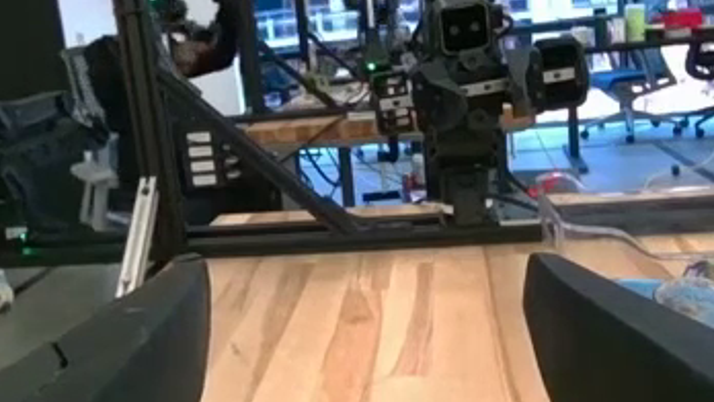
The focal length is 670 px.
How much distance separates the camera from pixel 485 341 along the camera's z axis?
21.70 inches

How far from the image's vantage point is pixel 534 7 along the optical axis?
460.7 cm

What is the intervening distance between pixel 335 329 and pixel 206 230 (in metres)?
0.328

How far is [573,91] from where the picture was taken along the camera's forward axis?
584mm

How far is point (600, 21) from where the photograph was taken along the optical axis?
4.537m

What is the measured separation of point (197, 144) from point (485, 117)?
0.410m

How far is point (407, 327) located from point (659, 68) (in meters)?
4.565

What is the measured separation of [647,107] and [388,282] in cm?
446.9

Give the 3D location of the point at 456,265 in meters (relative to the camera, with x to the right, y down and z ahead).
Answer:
(0.104, 0.067, 0.717)

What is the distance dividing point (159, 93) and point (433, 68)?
0.336m

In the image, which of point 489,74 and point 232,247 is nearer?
point 489,74

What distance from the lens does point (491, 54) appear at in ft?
1.981

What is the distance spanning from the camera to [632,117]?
462.0cm

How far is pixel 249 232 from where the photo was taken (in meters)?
0.853

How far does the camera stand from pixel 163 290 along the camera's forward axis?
0.299 ft

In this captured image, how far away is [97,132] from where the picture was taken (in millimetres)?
931

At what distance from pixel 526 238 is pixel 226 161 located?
40.4 centimetres

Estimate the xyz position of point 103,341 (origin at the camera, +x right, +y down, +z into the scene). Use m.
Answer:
(-0.029, 0.016, 0.076)

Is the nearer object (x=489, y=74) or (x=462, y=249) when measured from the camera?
(x=489, y=74)

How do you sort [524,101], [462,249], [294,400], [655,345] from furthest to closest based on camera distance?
[462,249] > [524,101] > [294,400] > [655,345]

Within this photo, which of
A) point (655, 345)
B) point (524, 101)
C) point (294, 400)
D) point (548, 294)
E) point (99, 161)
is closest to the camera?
point (655, 345)

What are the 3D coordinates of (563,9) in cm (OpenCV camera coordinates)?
(140.2, -131.4, 459.6)

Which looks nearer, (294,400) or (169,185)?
(294,400)
